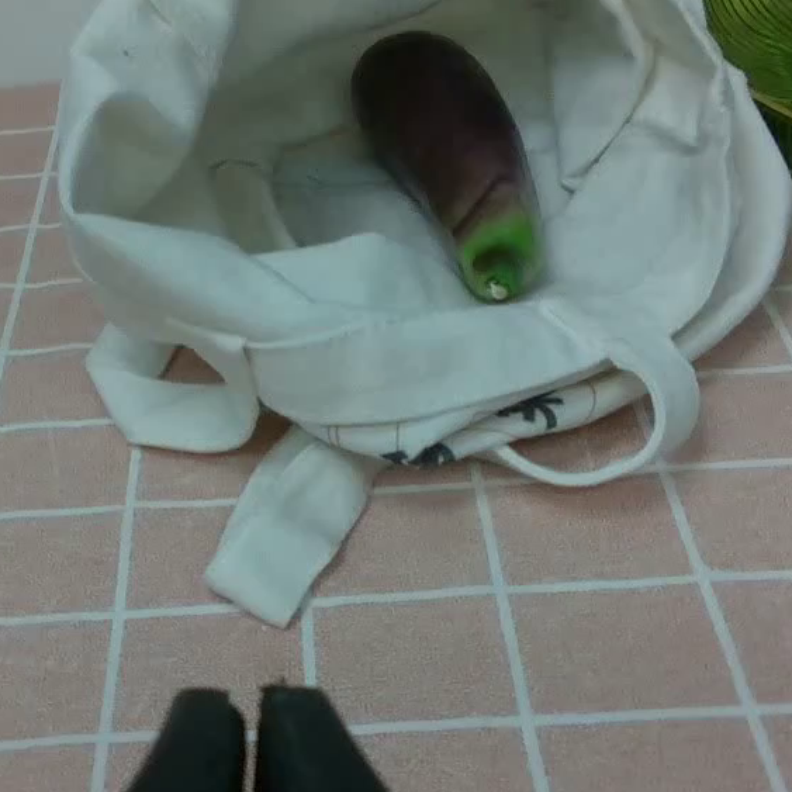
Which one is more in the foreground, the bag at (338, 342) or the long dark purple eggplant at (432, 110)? The bag is nearer.
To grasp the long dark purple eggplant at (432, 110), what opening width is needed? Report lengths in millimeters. 38 mm or so.
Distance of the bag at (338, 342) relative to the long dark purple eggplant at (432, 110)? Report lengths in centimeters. Straight line: 14.5 cm.
